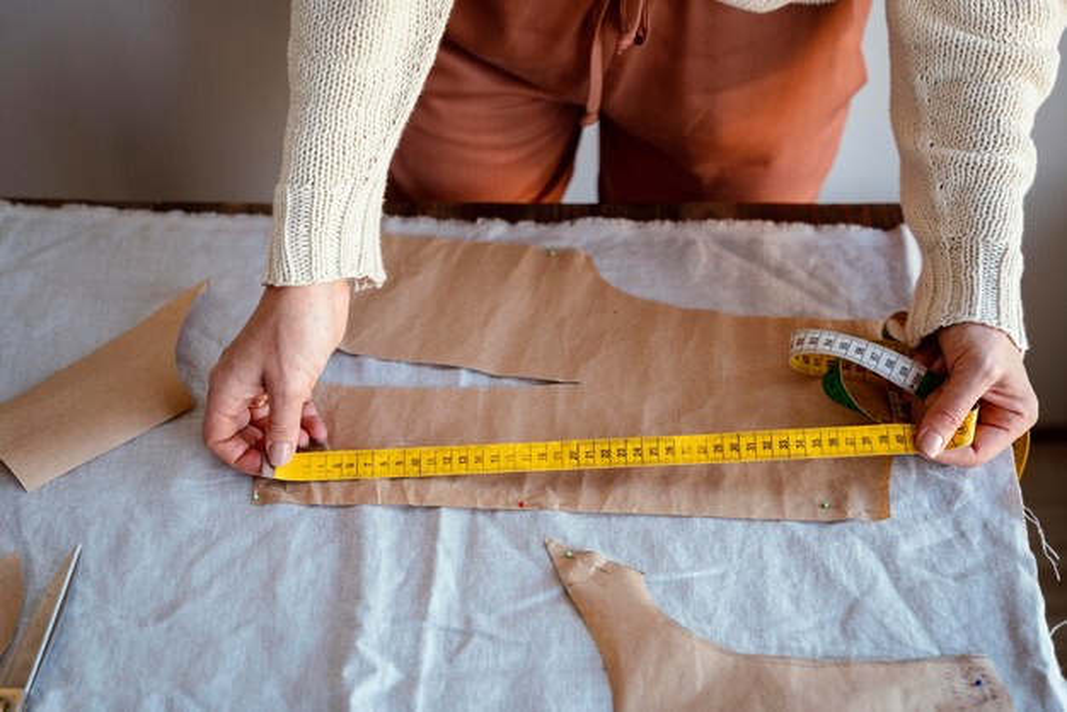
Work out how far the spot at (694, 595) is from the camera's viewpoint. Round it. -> About 81 cm.
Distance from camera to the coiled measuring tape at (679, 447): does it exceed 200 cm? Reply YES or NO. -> NO.
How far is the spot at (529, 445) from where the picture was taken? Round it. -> About 86 cm.
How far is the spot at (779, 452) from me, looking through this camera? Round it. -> About 85 cm.
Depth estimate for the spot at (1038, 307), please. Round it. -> About 126 cm.
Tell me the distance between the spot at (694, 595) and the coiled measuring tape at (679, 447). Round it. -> About 8 cm.
